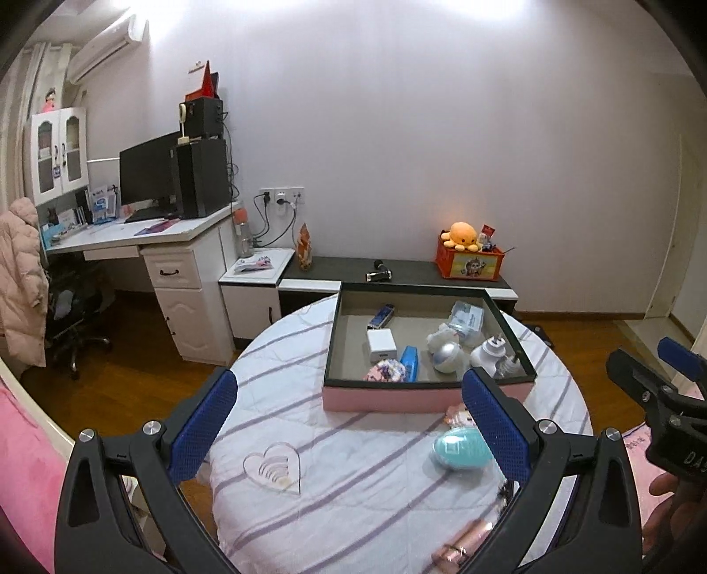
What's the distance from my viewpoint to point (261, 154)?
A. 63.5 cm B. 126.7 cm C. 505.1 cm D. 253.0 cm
B. 126.7 cm
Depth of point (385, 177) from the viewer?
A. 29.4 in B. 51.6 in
B. 51.6 in
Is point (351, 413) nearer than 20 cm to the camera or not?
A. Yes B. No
B. No
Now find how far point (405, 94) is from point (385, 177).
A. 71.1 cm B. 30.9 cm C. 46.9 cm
C. 46.9 cm
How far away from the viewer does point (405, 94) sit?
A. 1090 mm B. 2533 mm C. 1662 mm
A. 1090 mm
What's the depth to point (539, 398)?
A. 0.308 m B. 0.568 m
A. 0.308 m
